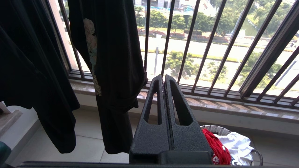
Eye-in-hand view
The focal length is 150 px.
checking depth order, the point at column 211, row 8 or the point at column 177, row 57 nearer the camera?
Answer: the point at column 211, row 8
distance from camera to the point at column 170, row 58? Round it.
Answer: 1.12 m
When you look at this photo, can you tell me which of the two, the point at column 175, row 69 or the point at column 211, row 42, is positioned farther away from the camera that took it?
Answer: the point at column 175, row 69
Give me the depth of the point at column 170, row 45. Round it.
Answer: 1.05 m
Where along the depth axis is the point at column 278, row 53, counting from the camera? Round it.
Answer: 0.96 m
